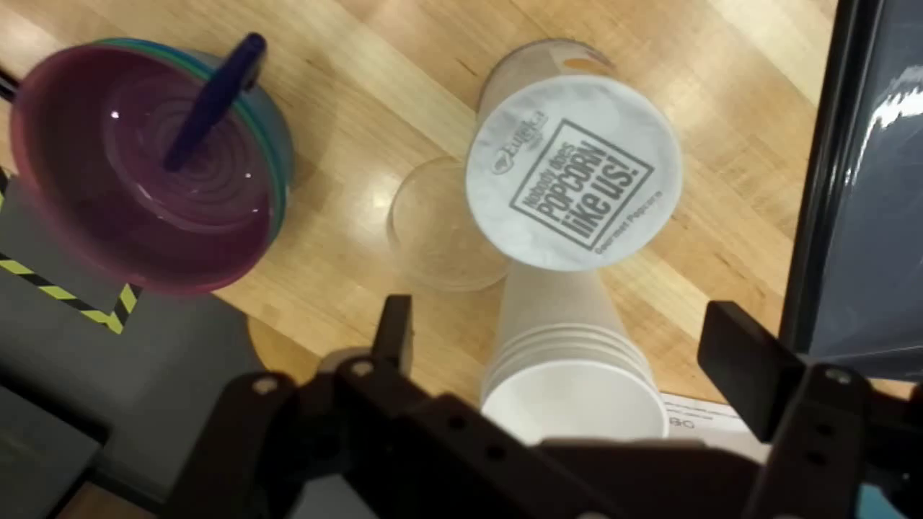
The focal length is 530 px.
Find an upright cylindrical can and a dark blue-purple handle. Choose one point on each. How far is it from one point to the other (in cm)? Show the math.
Upright cylindrical can: pixel (574, 172), depth ≈ 18.9 cm
Dark blue-purple handle: pixel (216, 100), depth ≈ 19.5 cm
Gap in the image plane ≈ 13.3 cm
Depth gap = 19.5 - 18.9 = 0.6 cm
Total distance = √(gap in the image plane² + depth gap²) = √(13.3² + 0.6²) = 13.3 cm
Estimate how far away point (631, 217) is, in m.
0.19
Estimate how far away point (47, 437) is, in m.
1.92
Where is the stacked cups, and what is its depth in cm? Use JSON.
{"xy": [574, 404], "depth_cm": 21.7}
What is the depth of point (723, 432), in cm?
34.8
